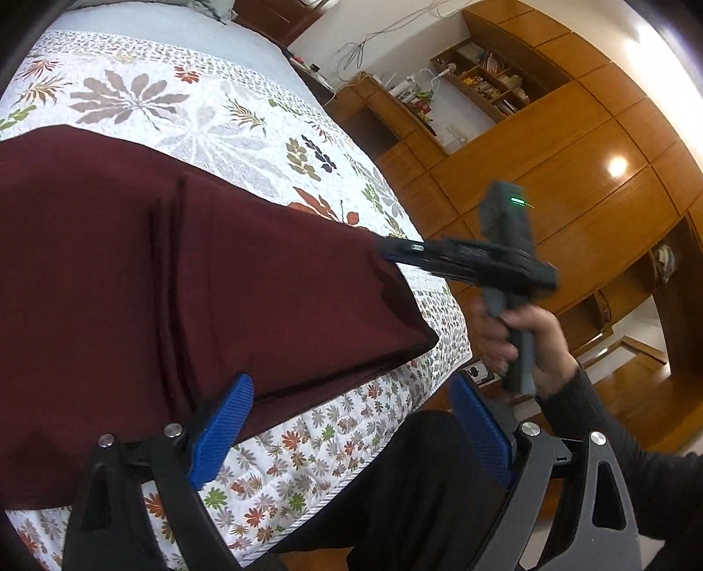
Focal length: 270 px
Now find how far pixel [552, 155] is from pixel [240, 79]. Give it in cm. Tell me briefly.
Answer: About 155.9 centimetres apart.
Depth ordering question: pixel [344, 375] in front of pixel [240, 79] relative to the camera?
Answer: Yes
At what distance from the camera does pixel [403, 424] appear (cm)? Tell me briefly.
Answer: Close to 26.0 centimetres.
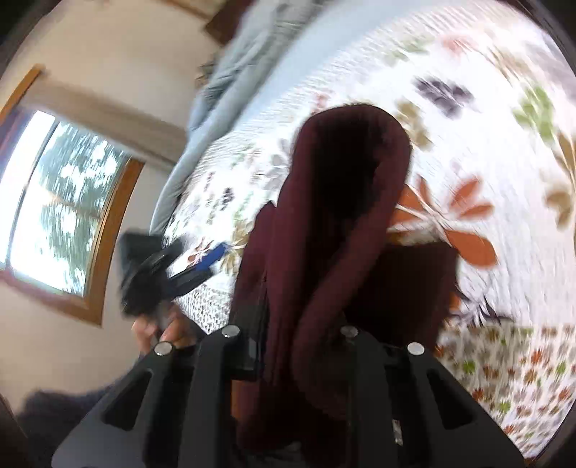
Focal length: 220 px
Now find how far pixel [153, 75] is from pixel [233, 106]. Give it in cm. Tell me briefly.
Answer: About 136.8 centimetres apart.
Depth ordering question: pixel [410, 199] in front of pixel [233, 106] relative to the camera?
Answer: Yes
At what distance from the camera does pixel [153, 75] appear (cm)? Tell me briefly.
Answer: Close to 130.1 centimetres.
